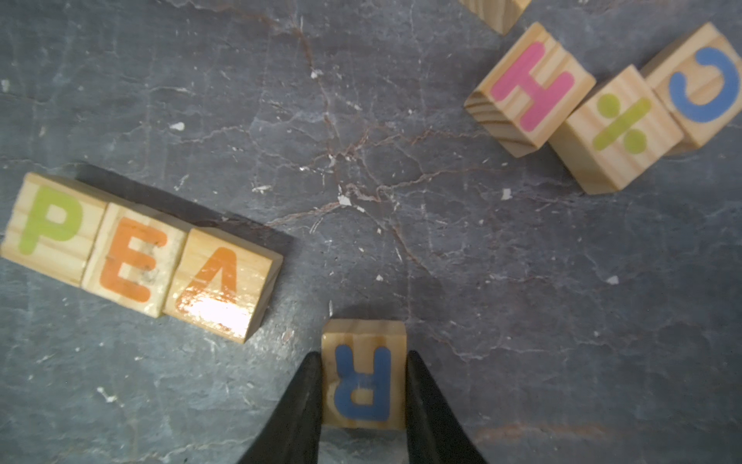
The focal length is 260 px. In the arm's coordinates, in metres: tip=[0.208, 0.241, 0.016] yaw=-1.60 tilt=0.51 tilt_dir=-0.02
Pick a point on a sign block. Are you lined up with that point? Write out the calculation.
Sign block: at (619, 132)
Going straight down, the gripper lands at: (366, 372)
Error right in the picture ≈ 0.088 m
Error up in the picture ≈ 0.081 m
Picture right, in the arm's axes = (cos(yaw), sin(yaw)) = (cos(-1.60), sin(-1.60)) = (-0.029, -1.000)
Picture up, in the arm's axes = (-sin(yaw), cos(yaw)) = (1.000, -0.029)
Move = error right × picture right + error up × picture up = 0.088 × (-0.029, -1.000) + 0.081 × (1.000, -0.029) = (0.078, -0.090) m
Goal = tip + move = (0.208, 0.241) + (0.078, -0.090) = (0.286, 0.151) m
Distance to move = √(0.078² + (-0.090)²) = 0.119 m
Lined up (within 0.02 m)? 0.119 ≥ 0.02, so no
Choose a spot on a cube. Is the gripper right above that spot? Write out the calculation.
Cube: at (137, 248)
Going straight down, the gripper lands at: (366, 372)
Error right in the picture ≈ -0.079 m
Error up in the picture ≈ 0.043 m
Picture right, in the arm's axes = (cos(yaw), sin(yaw)) = (cos(-1.60), sin(-1.60)) = (-0.029, -1.000)
Picture up, in the arm's axes = (-sin(yaw), cos(yaw)) = (1.000, -0.029)
Move = error right × picture right + error up × picture up = -0.079 × (-0.029, -1.000) + 0.043 × (1.000, -0.029) = (0.045, 0.078) m
Goal = tip + move = (0.208, 0.241) + (0.045, 0.078) = (0.253, 0.319) m
Distance to move = √(0.045² + 0.078²) = 0.090 m
Lined up (within 0.02 m)? 0.090 ≥ 0.02, so no
